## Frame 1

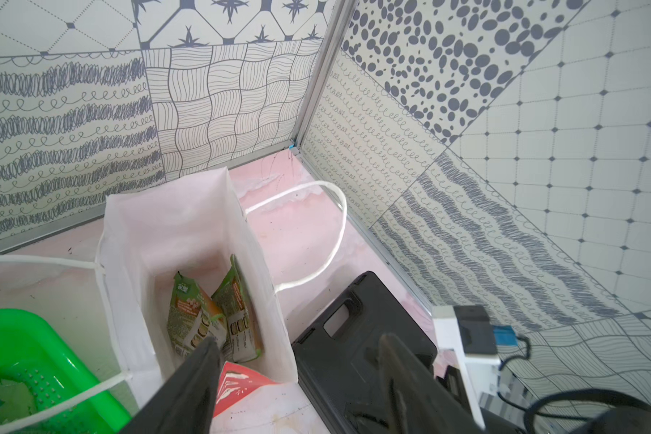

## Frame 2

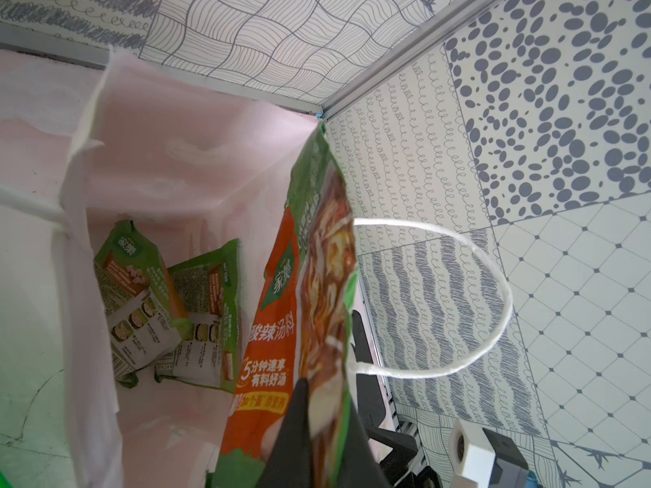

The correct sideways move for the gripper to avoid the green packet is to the right.
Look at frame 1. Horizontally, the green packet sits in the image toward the left.
